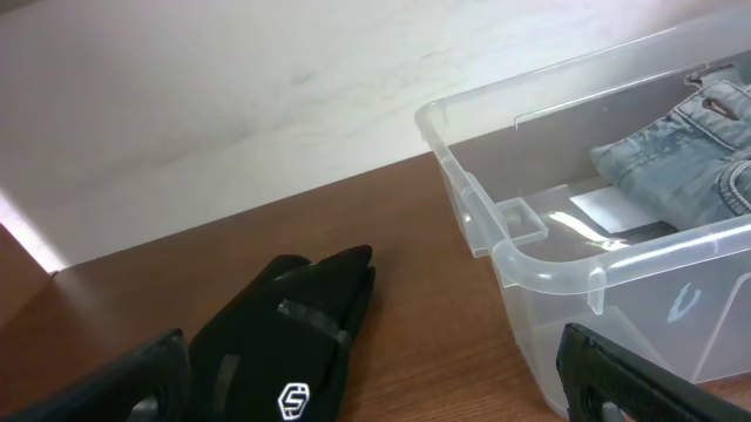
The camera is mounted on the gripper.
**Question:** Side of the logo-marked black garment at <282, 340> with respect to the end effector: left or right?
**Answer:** left

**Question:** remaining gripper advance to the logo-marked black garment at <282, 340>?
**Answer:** 13.5 cm

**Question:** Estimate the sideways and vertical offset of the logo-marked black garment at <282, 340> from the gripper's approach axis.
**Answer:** left: 6.8 cm and down: 13.3 cm

